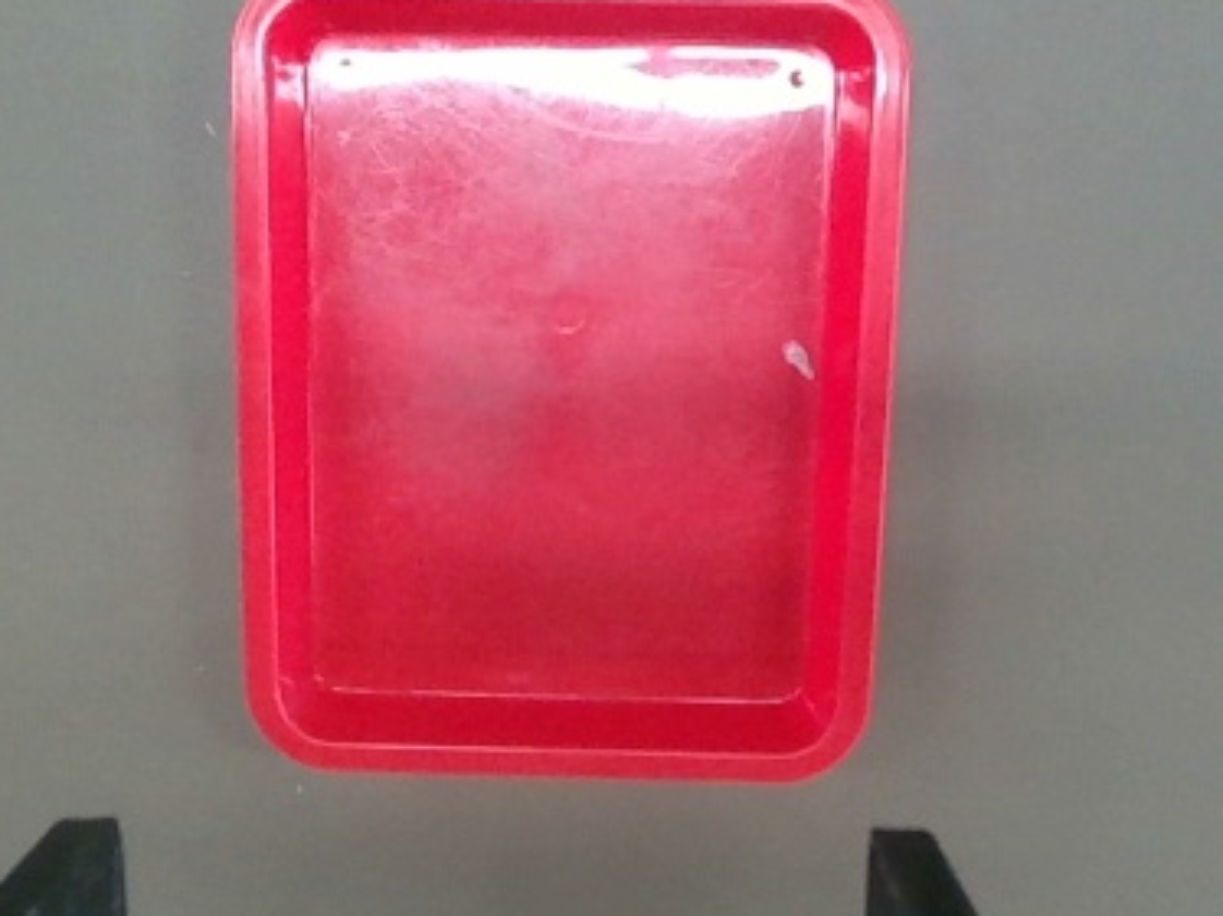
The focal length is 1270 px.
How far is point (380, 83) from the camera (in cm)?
52.0
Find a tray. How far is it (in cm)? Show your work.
Location: (567, 214)
Edge pixels: (239, 363), (890, 378)
Size in pixels = sqrt((890 - 239)^2 + (378 - 363)^2) = 651 px
True size: about 26.2 cm
Distance from the camera = focal length * true size / size in pixels = 1270 * 26.2 / 651 = 51.1 cm
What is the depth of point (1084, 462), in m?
0.54
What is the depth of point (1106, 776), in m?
0.57
